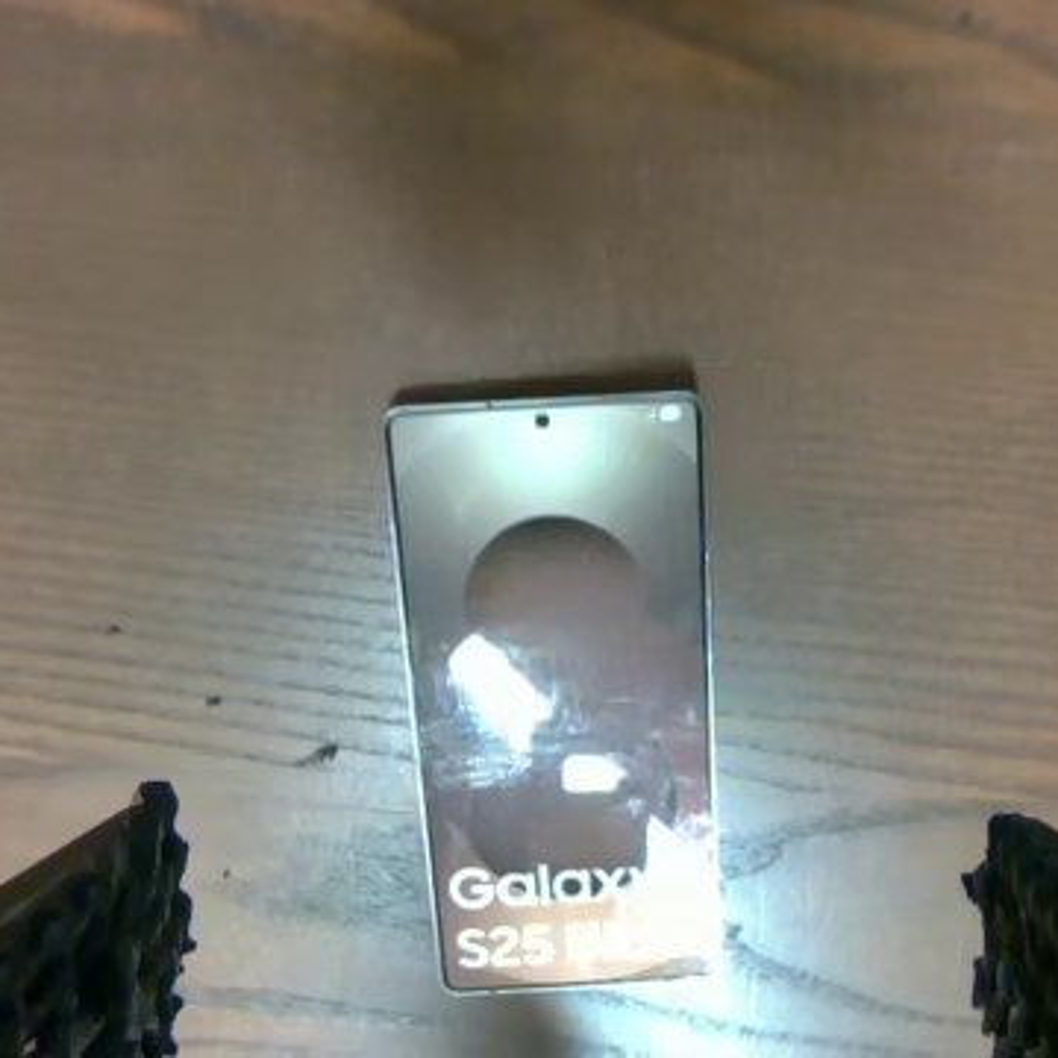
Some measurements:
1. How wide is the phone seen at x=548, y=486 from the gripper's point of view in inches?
3.0
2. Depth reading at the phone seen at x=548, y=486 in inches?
9.2
